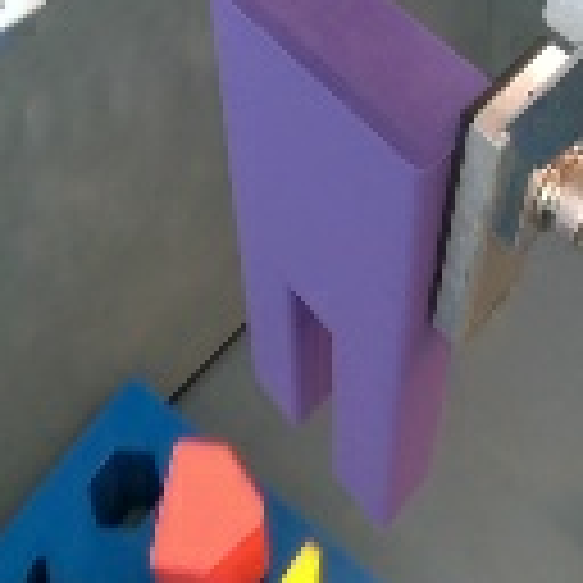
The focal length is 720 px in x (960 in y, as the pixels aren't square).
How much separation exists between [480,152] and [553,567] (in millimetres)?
371

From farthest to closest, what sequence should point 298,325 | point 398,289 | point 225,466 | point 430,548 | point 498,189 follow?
1. point 430,548
2. point 225,466
3. point 298,325
4. point 398,289
5. point 498,189

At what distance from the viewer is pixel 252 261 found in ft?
0.584

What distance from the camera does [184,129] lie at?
50.6 cm

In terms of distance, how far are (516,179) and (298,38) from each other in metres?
0.044

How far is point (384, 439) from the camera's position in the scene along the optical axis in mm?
162

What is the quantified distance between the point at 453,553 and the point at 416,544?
0.074ft

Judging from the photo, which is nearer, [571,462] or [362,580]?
[362,580]

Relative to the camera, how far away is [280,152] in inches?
5.65

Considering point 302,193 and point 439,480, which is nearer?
point 302,193

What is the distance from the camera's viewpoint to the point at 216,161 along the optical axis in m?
0.518

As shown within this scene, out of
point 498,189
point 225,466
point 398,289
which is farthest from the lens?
point 225,466

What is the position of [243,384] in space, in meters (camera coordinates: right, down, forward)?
(-0.033, 0.050, 0.504)

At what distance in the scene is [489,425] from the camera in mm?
479

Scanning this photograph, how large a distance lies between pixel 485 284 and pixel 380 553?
331mm

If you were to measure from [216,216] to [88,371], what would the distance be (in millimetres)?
122

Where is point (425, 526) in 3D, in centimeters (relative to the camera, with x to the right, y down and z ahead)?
(8.5, 11.1, 44.2)

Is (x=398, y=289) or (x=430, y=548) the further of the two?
(x=430, y=548)

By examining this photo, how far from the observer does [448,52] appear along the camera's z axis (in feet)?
0.417

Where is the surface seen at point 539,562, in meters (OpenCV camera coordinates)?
(0.152, 0.125, 0.426)

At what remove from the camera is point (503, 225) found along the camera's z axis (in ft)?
0.373

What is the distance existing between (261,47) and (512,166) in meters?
0.051

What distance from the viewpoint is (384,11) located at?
13.3 cm
